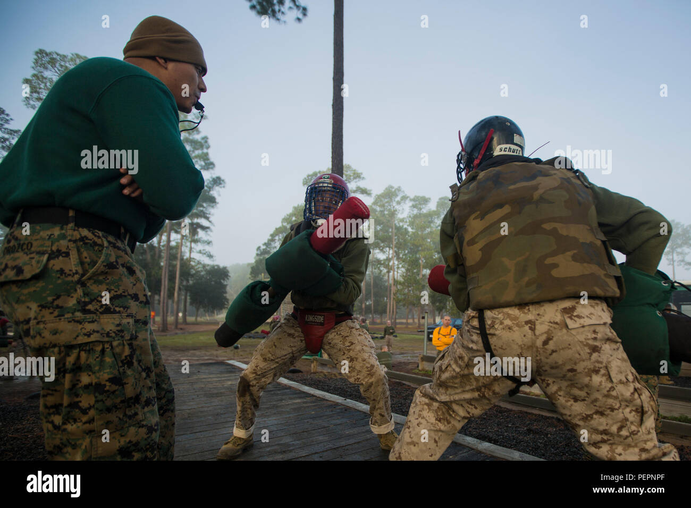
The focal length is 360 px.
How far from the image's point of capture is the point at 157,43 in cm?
191

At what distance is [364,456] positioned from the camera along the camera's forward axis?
287cm

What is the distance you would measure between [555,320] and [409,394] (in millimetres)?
5561

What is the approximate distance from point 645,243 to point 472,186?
104 centimetres

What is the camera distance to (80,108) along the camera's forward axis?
151 cm

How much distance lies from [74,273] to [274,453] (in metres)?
2.25

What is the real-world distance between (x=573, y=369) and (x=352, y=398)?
4.74m

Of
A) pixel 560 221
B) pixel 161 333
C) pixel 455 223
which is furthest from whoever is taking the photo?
pixel 161 333

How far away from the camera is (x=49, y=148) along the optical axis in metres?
1.48

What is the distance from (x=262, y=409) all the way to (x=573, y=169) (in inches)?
153

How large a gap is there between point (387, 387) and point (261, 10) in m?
11.0

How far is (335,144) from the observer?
346 inches

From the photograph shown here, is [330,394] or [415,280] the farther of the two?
[415,280]

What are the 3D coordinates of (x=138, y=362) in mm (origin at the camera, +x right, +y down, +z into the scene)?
(-855, 448, 1482)

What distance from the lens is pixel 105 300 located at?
1.41 meters

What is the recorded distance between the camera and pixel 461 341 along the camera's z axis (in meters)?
2.10

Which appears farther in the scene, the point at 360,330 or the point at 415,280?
the point at 415,280

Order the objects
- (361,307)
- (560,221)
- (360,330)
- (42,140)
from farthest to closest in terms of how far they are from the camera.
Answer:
1. (361,307)
2. (360,330)
3. (560,221)
4. (42,140)

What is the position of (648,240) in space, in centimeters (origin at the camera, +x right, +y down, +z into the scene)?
(177, -8, 209)

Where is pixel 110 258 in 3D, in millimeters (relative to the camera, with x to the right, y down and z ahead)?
(-956, 18, 1455)

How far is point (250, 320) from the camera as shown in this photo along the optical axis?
2896mm

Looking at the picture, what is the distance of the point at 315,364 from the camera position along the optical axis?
9516mm

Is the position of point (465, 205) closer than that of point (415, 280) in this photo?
Yes
